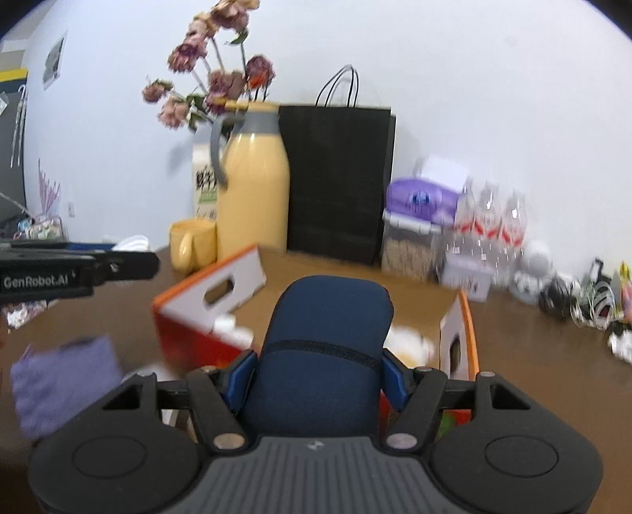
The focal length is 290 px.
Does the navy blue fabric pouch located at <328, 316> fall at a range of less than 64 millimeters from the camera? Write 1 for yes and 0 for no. 0
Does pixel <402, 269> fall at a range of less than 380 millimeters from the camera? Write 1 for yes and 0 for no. 0
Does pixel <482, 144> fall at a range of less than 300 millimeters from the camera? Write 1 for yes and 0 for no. 0
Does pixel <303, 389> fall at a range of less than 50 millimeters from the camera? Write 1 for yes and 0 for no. 0
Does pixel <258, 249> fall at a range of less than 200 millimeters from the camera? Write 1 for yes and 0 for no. 0
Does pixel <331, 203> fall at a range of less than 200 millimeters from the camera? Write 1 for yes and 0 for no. 0
